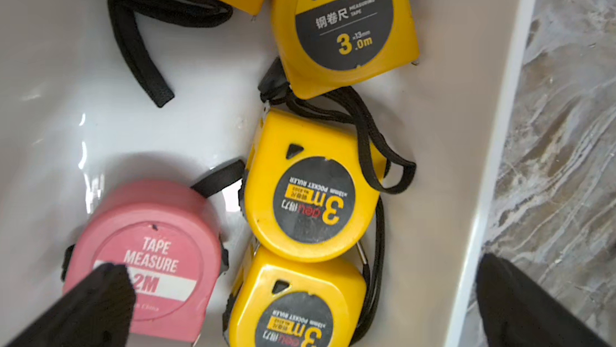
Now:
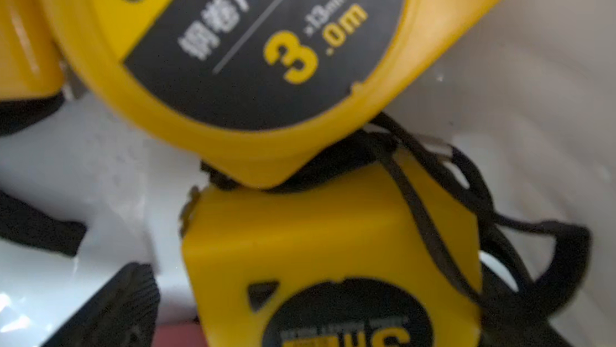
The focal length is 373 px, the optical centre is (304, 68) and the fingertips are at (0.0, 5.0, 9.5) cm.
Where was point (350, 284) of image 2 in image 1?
[330, 163]
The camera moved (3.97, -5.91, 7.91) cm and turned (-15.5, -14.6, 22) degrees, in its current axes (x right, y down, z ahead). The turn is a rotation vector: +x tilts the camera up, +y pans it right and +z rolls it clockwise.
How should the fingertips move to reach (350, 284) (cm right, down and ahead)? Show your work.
In image 1: (330, 163)
Lens distortion: small
Corrected for the turn = (330, 163) rotated by (15.5, 14.6, -22) degrees = (442, 29)
Shift in y = 29 - 284 = -255 px
Pixels from centre = 29 - 68 = -39 px
Depth = (focal length * move down - pixels from centre * move ahead) / shift = (373 * (-5.91) - (-39) * 7.91) / (-255) = (-2204.43 - (-308.49)) / (-255) = -1895.94 / (-255) = 7.4 cm
Right of the camera ~ 0.9 cm
Down from the camera ~ 4.0 cm
Offset = (right, down, depth) - fingertips = (0.9, 4.0, 7.4) - (0.0, 5.0, 9.5) = (0.9, -1.0, -2.1) cm
Is that point where the fingertips would close? no
